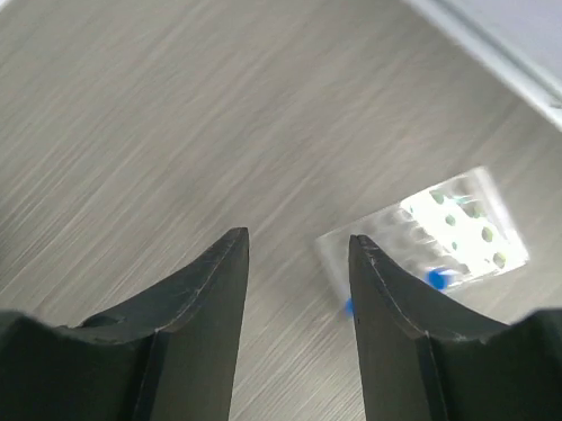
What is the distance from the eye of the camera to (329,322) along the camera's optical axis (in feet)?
1.137

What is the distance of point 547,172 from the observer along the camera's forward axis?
33.4cm

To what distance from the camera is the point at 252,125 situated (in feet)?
1.222

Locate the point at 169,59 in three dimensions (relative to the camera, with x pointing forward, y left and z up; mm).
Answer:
(391, 99, 134)

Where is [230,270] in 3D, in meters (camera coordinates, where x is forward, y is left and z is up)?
(0.119, 0.013, -0.016)

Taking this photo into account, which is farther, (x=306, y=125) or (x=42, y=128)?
(x=42, y=128)

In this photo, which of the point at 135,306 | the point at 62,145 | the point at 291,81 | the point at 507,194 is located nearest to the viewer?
the point at 135,306

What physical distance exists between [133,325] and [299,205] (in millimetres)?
288

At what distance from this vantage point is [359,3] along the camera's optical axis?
1.213 ft

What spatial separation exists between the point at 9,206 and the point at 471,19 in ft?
1.403

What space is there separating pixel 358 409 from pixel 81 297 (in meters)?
0.243

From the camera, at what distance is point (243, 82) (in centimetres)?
37.8

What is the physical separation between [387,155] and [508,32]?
137 mm

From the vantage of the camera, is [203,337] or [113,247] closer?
[203,337]

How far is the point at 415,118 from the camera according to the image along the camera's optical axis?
0.353 m

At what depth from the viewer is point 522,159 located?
33.7 centimetres

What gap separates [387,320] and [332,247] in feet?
0.880

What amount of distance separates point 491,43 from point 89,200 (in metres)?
0.363

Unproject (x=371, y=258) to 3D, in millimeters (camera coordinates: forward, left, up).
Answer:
(117, -24, -13)

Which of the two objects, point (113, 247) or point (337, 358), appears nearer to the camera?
point (337, 358)

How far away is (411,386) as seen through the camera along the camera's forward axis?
6.6cm

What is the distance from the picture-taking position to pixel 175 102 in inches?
15.18

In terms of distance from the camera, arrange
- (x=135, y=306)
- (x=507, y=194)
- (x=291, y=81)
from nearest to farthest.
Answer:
(x=135, y=306) → (x=507, y=194) → (x=291, y=81)
